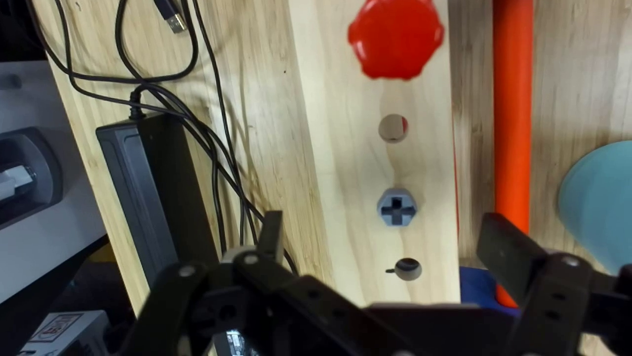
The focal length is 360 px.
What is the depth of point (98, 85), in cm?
33.5
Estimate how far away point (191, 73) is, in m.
0.315
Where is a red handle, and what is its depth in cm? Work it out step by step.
Location: (396, 39)
Edges: (348, 40), (443, 40)
Apparent span = 443 - 348 = 95 px
Real span ~ 2.4 cm
Distance from the camera = focal length * real span / apparent span = 360 * 2.4 / 95 = 9.1 cm
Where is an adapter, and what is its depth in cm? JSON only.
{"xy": [165, 193], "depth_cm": 29.8}
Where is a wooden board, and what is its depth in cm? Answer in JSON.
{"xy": [350, 165], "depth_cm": 18.6}
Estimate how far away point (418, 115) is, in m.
0.171
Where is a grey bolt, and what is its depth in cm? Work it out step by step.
Location: (396, 207)
Edges: (377, 207), (416, 207)
Apparent span = 416 - 377 = 39 px
Real span ~ 1.9 cm
Distance from the camera = focal length * real span / apparent span = 360 * 1.9 / 39 = 17.5 cm
